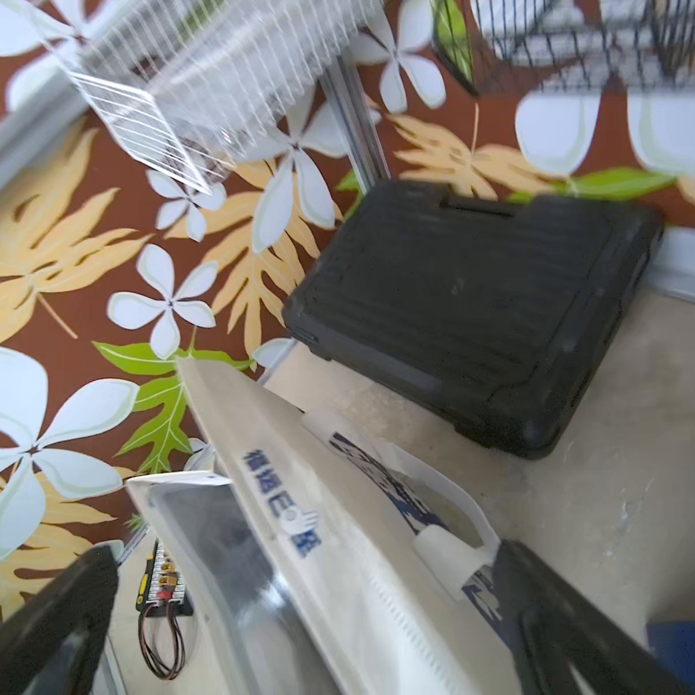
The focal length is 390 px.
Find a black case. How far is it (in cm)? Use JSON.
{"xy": [464, 297], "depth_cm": 43.3}
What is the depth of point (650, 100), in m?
0.34
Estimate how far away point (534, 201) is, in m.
0.46
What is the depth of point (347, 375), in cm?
54.5
